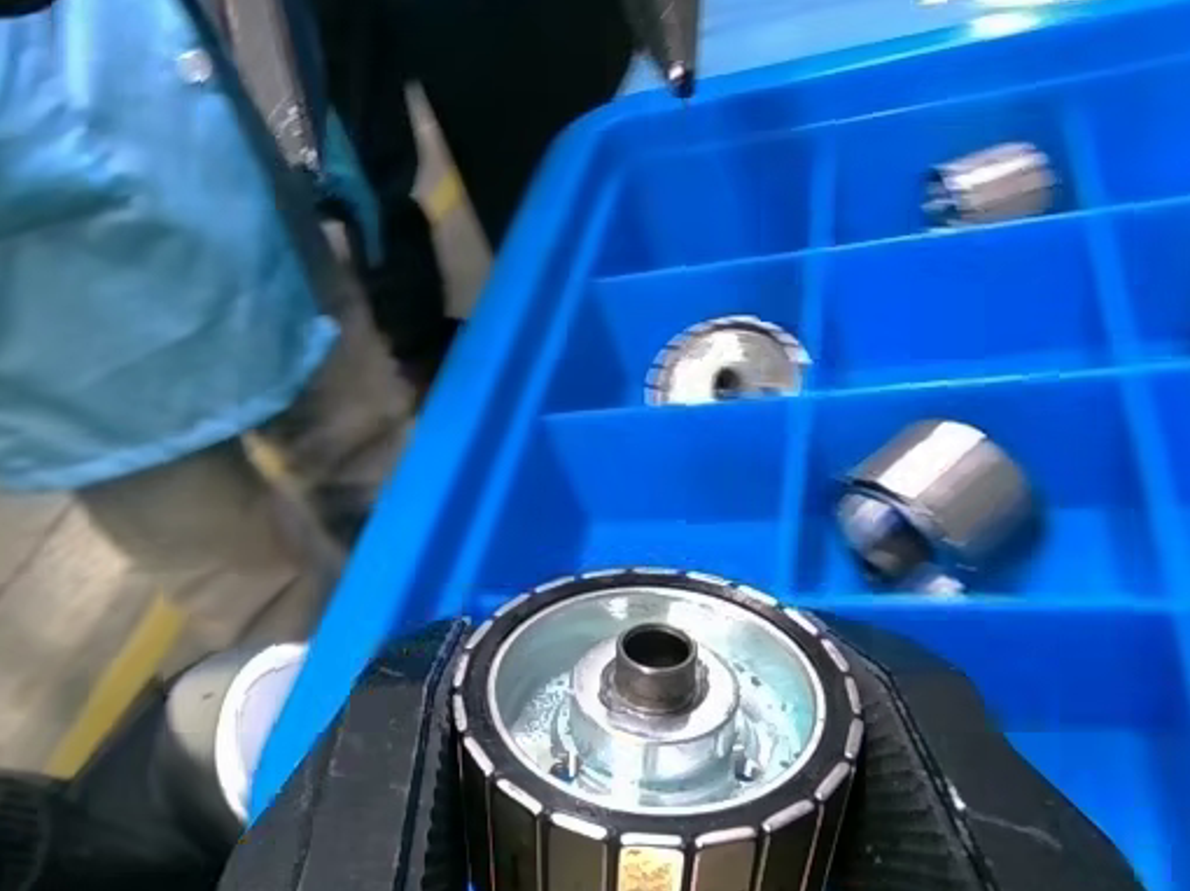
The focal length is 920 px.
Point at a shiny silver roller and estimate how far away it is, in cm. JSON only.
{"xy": [659, 721], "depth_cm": 7.5}
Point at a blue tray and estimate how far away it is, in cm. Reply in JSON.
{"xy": [1125, 656], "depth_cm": 12.7}
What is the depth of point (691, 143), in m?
0.228
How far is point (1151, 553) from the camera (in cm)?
15.0
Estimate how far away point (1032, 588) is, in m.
0.158
